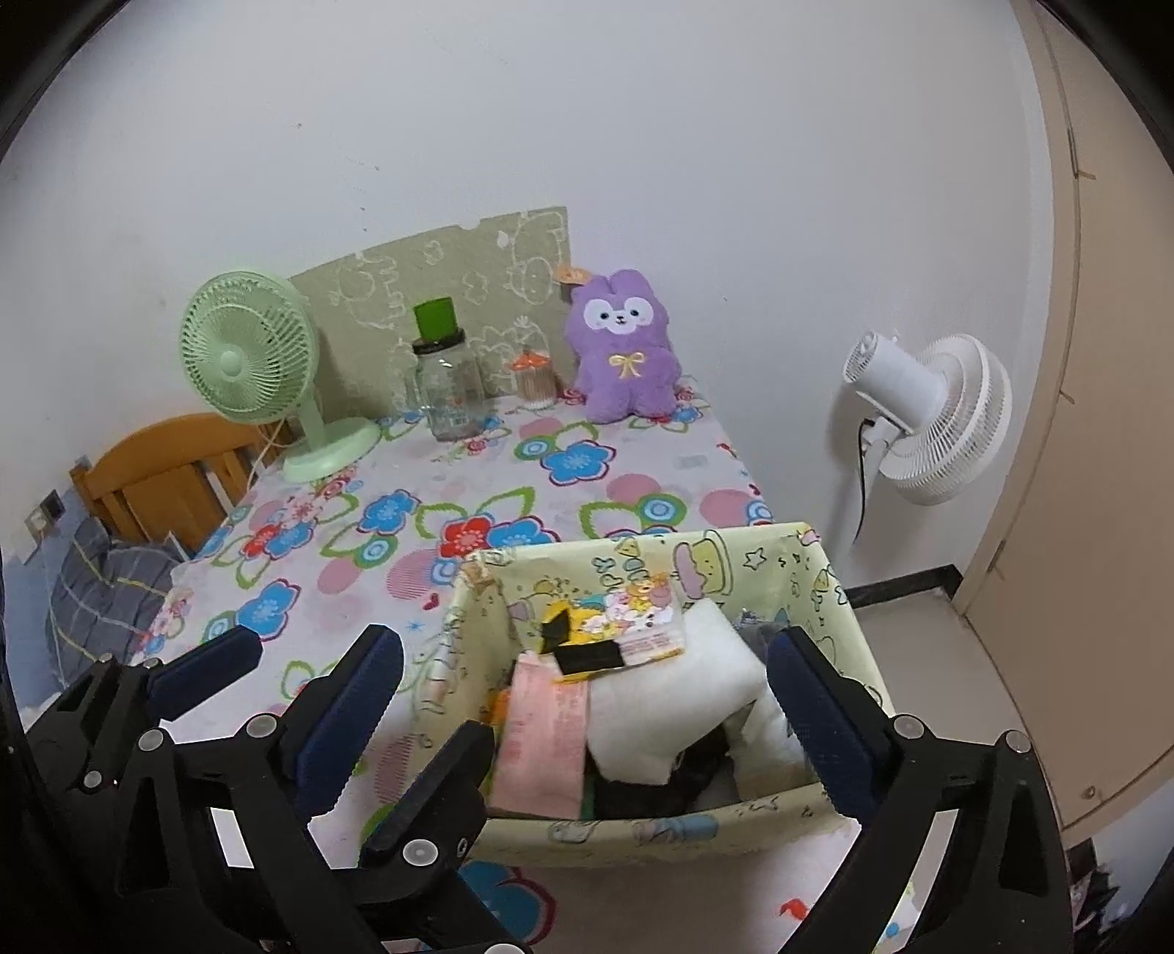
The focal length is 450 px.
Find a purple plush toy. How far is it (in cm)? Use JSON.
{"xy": [617, 326], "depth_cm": 54.3}
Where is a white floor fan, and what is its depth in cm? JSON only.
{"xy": [943, 398], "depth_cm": 49.1}
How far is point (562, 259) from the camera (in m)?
0.584
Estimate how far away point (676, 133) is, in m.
0.469
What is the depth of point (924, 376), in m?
0.500
